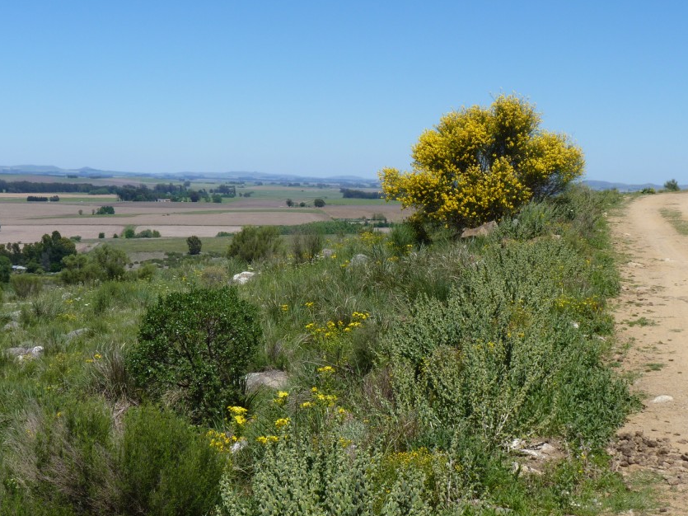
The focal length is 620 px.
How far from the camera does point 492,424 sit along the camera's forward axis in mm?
4768

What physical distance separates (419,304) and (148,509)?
12.9 feet

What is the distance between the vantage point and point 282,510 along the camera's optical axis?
3104 mm

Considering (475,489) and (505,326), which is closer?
(475,489)

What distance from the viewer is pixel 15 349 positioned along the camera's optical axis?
1031 centimetres

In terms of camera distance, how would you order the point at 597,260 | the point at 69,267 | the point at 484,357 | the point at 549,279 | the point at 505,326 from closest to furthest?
the point at 484,357 → the point at 505,326 → the point at 549,279 → the point at 597,260 → the point at 69,267

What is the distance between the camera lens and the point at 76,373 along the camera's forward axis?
7789 millimetres

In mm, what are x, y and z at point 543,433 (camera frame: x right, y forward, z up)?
(1666, 5272, -1471)

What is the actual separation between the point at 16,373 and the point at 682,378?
27.3 ft

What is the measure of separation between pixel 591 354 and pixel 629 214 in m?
17.2

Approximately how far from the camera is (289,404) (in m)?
6.06

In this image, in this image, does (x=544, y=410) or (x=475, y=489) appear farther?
(x=544, y=410)

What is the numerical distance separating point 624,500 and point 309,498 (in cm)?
246

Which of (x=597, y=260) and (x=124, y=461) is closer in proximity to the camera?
(x=124, y=461)

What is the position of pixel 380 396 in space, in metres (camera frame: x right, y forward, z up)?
(0.32, 5.59, -1.23)

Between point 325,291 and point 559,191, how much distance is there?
9.39 m

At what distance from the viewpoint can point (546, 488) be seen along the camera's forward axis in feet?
14.4

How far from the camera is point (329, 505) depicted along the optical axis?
317 cm

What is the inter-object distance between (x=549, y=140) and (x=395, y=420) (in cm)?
1250

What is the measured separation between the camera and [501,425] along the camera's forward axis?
4660 mm

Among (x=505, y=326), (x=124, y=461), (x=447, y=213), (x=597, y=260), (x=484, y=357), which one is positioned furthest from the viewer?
(x=447, y=213)

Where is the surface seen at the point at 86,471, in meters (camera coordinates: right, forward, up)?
(-1.79, 4.30, -1.49)

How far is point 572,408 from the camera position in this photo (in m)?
5.48
